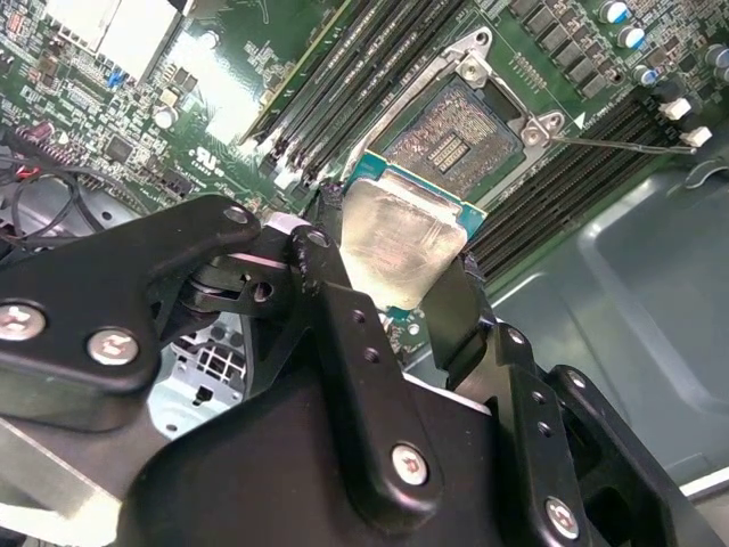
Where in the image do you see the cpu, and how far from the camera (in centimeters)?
[399,229], 14.4 centimeters

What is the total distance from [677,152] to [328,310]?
0.735ft

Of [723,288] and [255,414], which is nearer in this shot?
[255,414]

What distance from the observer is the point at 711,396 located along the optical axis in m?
0.163

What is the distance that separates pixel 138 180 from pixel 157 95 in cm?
5.1

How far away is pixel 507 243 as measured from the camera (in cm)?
26.3

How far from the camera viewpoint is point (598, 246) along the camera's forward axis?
248 mm

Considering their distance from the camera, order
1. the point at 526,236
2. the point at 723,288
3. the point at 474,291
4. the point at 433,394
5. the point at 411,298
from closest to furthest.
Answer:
the point at 433,394, the point at 474,291, the point at 411,298, the point at 723,288, the point at 526,236

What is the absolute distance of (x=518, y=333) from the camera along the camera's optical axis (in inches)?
4.85

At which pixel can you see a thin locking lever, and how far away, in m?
[622,145], 0.226 m

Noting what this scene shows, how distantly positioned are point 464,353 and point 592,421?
3.6 cm

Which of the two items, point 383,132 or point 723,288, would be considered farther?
point 383,132

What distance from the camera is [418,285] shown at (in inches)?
6.16

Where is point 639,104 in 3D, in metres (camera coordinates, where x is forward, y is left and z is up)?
(0.216, -0.134, 0.081)

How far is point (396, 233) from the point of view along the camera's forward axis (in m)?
0.145

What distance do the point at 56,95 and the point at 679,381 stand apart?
308 millimetres

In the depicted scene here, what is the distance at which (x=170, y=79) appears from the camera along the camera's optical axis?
0.709ft

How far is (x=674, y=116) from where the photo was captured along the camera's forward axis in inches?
8.00

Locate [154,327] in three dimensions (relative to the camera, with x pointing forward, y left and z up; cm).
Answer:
(6.8, 3.1, -0.8)
